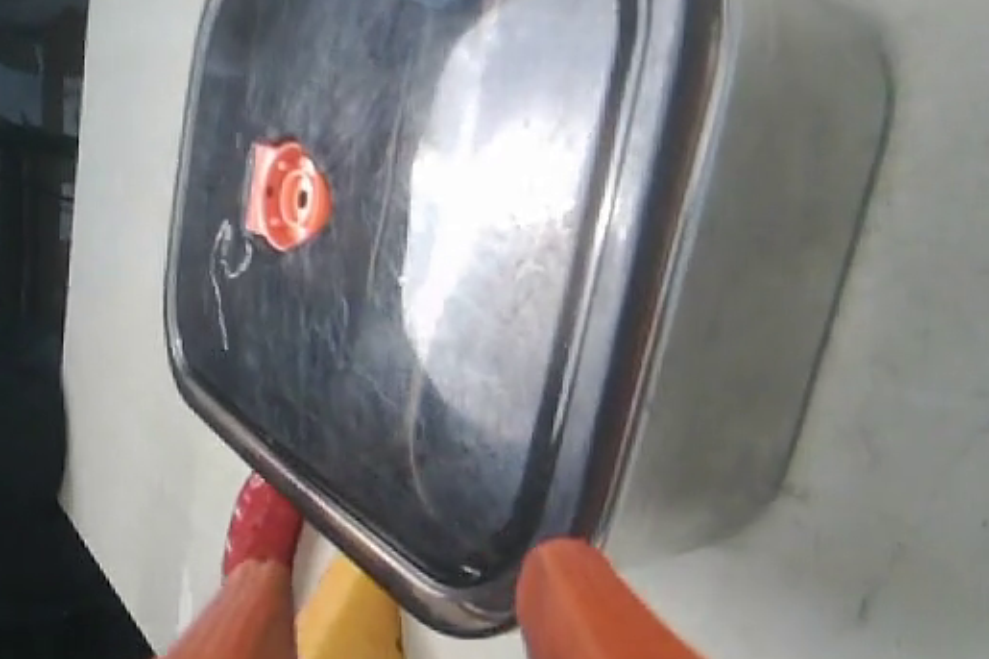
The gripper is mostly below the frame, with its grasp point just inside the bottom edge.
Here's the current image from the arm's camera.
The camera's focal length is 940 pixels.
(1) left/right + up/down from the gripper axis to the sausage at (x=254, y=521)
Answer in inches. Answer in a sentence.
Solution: The sideways and vertical offset from the gripper's axis to the sausage at (x=254, y=521) is 2.6 inches to the left and 5.2 inches down.
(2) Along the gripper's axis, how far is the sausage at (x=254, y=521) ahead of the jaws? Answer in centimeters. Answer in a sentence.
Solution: Depth-wise, along the approach, the sausage at (x=254, y=521) lies in front of the fingers by 26.2 centimeters.
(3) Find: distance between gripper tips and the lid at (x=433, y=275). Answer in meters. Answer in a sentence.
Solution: The distance from the fingertips to the lid at (x=433, y=275) is 0.092 meters.
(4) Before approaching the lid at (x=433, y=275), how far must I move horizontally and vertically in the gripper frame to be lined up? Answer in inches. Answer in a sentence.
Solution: The in-plane displacement from the gripper axis to the lid at (x=433, y=275) amounts to 0.2 inches to the right and 0.9 inches up.
